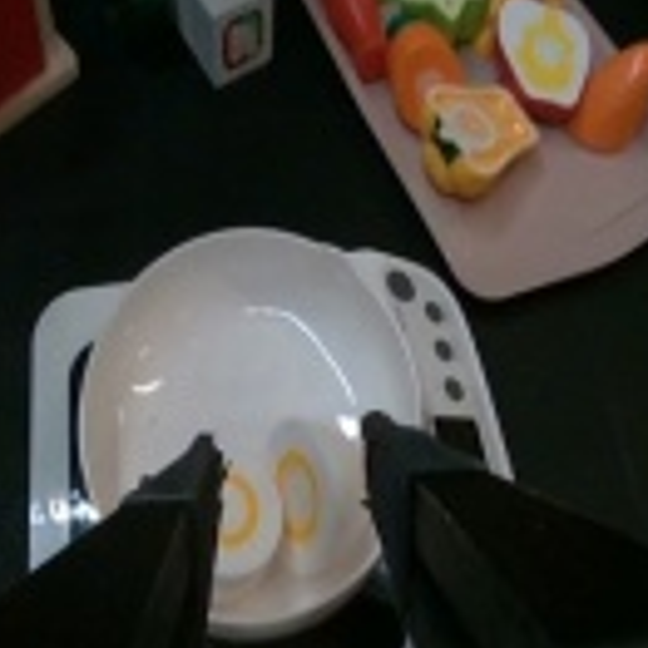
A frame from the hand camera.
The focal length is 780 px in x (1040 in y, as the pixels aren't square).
Prompt: Depth of pixel (x=234, y=150) from the viewer? [cm] Number only.
Response: 40.7

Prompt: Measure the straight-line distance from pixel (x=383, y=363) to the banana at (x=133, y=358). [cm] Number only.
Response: Not found.

Prompt: Pixel (x=403, y=145) farther than the white scale at (x=417, y=319) by? [cm] Number only.
Response: 7.2

